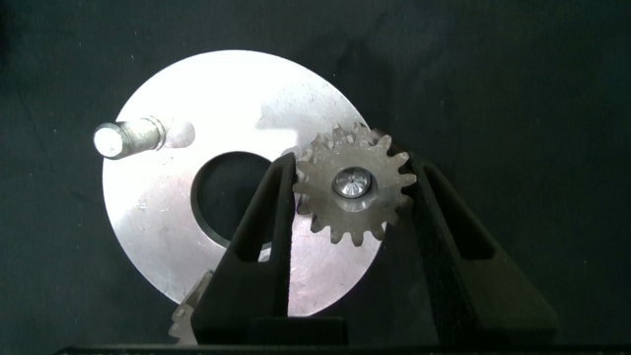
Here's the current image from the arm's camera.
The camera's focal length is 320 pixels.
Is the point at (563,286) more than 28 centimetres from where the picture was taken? no
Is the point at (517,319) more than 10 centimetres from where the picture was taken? no
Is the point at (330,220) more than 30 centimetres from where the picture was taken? no
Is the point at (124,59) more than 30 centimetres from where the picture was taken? no
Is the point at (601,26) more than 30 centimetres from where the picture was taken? no
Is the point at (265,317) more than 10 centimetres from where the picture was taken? no
